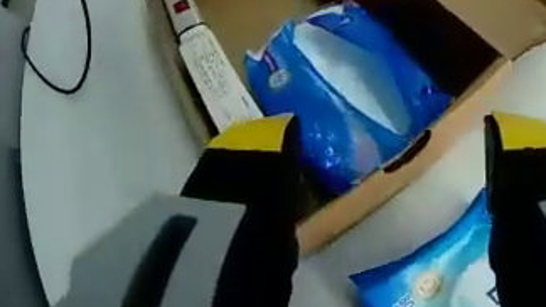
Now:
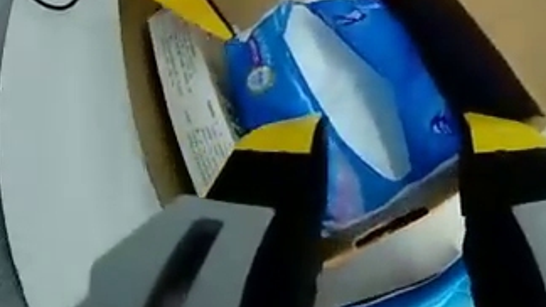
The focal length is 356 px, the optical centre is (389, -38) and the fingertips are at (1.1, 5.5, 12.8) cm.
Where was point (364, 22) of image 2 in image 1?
[356, 24]
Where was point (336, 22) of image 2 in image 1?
[335, 27]
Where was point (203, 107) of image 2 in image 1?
[237, 102]
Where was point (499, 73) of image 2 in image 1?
[465, 37]
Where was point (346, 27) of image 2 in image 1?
[344, 28]
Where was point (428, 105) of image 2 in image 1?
[416, 79]
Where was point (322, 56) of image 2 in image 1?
[324, 57]
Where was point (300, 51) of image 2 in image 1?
[309, 54]
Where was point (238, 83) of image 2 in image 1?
[260, 86]
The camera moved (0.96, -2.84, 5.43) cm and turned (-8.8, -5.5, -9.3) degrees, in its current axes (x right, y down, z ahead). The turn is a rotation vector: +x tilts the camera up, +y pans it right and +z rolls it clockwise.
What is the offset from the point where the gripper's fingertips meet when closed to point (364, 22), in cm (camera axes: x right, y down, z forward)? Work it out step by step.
Same point in image 1: (356, 24)
Lens distortion: small
With the camera's turn undone = (356, 24) rotated by (8.8, 5.5, 9.3) degrees = (385, -35)
Shift in y = -35 - 22 = -57 px
Pixels from centre = -35 - (-38) = 3 px
Depth = (focal length * move down - pixels from centre * move ahead) / shift = (356 * (-2.84) - 3 * 5.43) / (-57) = (-1011.04 - 16.29) / (-57) = -1027.33 / (-57) = 18.0 cm
Right of the camera = (x - centre x) * depth / focal length = (364 - 389) * 18.0 / 356 = -1.3 cm
Down from the camera = (y - centre y) * depth / focal length = (22 - (-38)) * 18.0 / 356 = 3.0 cm
Offset = (right, down, depth) - fingertips = (-1.3, 3.0, 18.0) - (1.1, 5.5, 12.8) = (-2.4, -2.5, 5.2) cm
Would closing now pinch that exact spot? no
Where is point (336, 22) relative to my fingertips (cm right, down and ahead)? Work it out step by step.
Same point in image 1: (335, 27)
Lens distortion: small
With the camera's turn undone = (335, 27) rotated by (8.8, 5.5, 9.3) degrees = (365, -35)
Shift in y = -35 - 22 = -57 px
Pixels from centre = -35 - (-38) = 3 px
Depth = (focal length * move down - pixels from centre * move ahead) / shift = (356 * (-2.84) - 3 * 5.43) / (-57) = (-1011.04 - 16.29) / (-57) = -1027.33 / (-57) = 18.0 cm
Right of the camera = (x - centre x) * depth / focal length = (336 - 389) * 18.0 / 356 = -2.7 cm
Down from the camera = (y - centre y) * depth / focal length = (22 - (-38)) * 18.0 / 356 = 3.0 cm
Offset = (right, down, depth) - fingertips = (-2.7, 3.0, 18.0) - (1.1, 5.5, 12.8) = (-3.8, -2.5, 5.2) cm
Would closing now pinch that exact spot? no
